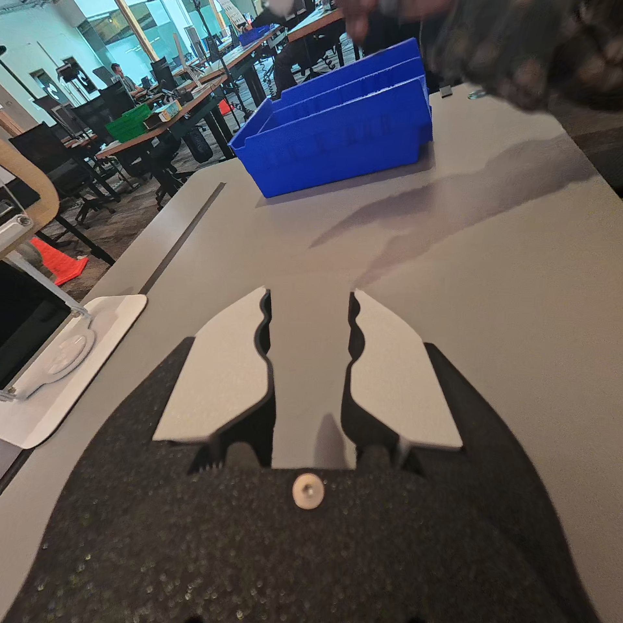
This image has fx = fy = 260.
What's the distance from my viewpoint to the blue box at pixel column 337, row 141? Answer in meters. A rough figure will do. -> 0.38 m.
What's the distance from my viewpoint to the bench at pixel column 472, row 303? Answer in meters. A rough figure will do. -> 0.22 m.
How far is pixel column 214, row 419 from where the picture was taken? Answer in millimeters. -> 66 mm.
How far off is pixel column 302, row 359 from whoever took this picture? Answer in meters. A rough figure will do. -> 0.25 m.
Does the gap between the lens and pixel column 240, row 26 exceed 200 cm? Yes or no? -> Yes.
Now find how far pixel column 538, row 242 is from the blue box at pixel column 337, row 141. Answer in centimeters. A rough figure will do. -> 28 cm.
